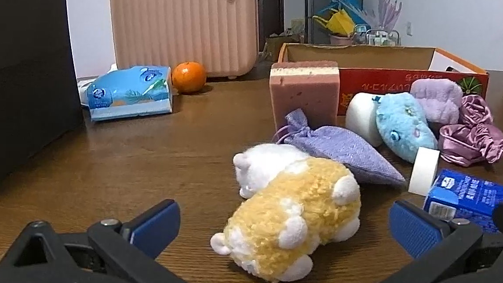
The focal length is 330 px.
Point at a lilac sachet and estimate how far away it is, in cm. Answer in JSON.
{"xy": [342, 150], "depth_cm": 25.3}
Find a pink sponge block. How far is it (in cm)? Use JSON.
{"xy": [304, 93], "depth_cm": 32.9}
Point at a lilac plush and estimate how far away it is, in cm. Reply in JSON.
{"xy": [437, 100], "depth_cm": 35.7}
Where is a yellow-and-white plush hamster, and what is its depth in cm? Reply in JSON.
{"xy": [294, 225], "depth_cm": 18.0}
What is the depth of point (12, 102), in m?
0.31
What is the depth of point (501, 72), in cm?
75.7
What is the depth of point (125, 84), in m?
0.46
